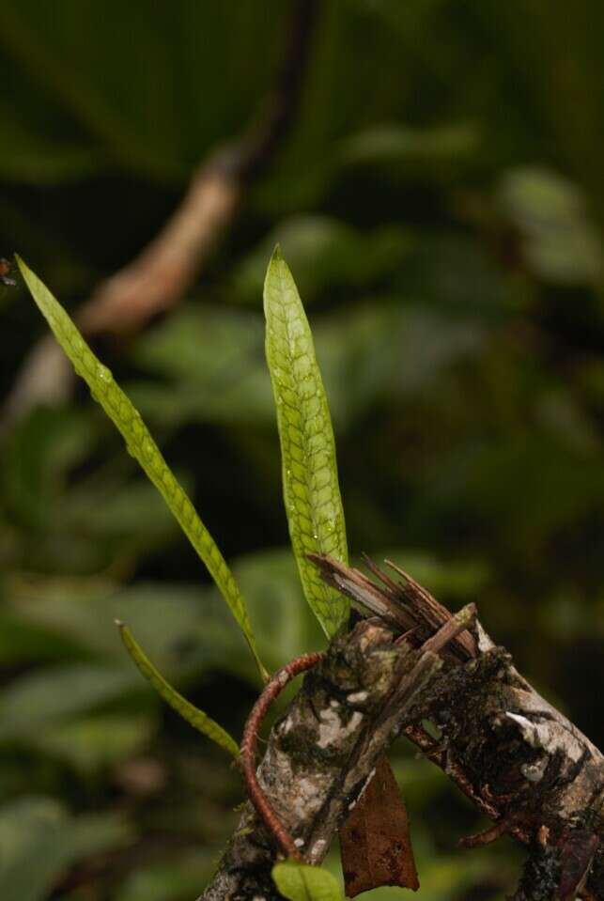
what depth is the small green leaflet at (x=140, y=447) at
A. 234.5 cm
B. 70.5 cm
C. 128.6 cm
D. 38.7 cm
D. 38.7 cm

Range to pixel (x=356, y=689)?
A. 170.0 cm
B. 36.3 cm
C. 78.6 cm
B. 36.3 cm

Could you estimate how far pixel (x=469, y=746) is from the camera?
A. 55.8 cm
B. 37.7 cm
B. 37.7 cm

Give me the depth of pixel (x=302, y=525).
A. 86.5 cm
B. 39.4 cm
B. 39.4 cm

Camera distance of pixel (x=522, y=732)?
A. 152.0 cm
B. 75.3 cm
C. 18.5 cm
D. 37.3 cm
D. 37.3 cm

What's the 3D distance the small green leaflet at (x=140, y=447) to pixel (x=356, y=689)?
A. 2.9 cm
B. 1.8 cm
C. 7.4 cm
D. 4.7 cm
C. 7.4 cm

